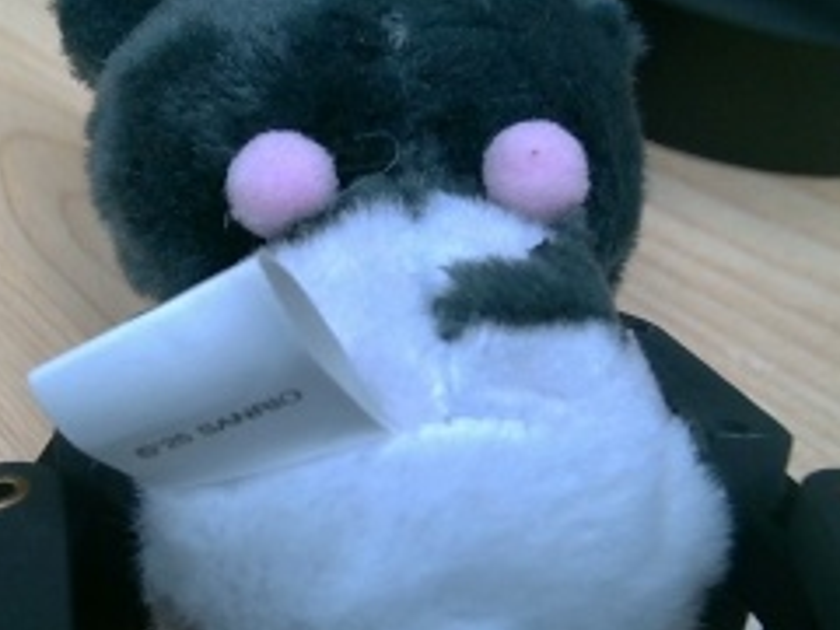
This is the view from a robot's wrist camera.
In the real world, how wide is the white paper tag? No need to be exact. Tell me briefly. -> My estimate is 16 millimeters.
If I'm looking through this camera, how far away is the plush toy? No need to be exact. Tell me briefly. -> 59 millimeters.
